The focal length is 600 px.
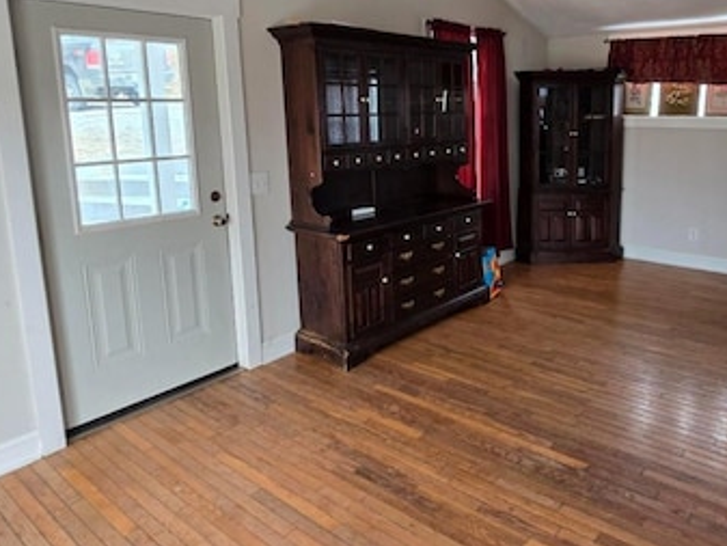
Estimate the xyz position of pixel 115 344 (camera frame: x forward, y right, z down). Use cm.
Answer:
(323, -113, 31)

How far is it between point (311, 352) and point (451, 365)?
87 cm

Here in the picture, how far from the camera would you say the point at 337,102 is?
3.46 m

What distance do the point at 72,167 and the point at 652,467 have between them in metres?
2.82

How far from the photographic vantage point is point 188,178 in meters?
3.30

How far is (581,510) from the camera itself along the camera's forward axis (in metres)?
2.22

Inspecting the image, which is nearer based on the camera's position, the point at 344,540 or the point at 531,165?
the point at 344,540

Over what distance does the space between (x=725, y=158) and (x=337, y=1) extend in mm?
3486

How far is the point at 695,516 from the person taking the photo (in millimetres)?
2102

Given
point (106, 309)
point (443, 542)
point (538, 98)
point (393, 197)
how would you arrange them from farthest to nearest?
point (538, 98), point (393, 197), point (106, 309), point (443, 542)

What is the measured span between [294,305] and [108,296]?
1.04m

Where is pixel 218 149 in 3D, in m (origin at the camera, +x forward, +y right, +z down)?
(3.37, -0.73, -0.68)

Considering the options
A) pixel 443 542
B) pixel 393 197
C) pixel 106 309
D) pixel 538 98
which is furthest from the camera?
pixel 538 98

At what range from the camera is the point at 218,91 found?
3.30 meters

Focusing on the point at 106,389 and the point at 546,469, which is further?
the point at 106,389

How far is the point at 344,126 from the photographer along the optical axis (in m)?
3.52

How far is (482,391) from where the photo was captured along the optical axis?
3167 millimetres

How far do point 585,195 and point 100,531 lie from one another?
429 centimetres

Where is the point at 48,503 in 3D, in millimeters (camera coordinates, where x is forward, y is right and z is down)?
(2701, -1145, 853)

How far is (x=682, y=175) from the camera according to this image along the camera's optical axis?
4.89 metres

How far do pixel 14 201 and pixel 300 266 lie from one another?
1.47 m

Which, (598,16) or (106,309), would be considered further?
(598,16)

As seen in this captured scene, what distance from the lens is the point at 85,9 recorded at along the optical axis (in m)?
2.80
